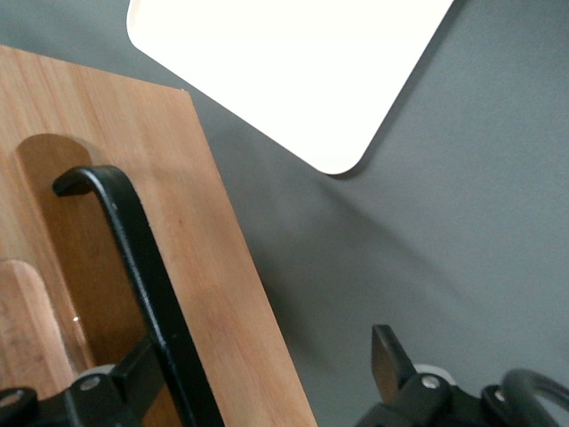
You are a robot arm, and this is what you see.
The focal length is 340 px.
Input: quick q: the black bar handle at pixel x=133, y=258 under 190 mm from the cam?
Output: yes
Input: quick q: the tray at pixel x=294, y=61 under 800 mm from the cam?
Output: yes
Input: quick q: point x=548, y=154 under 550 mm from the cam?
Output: yes
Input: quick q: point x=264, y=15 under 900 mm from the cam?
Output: yes
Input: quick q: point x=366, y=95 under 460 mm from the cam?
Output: yes
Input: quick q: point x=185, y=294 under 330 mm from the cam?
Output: yes
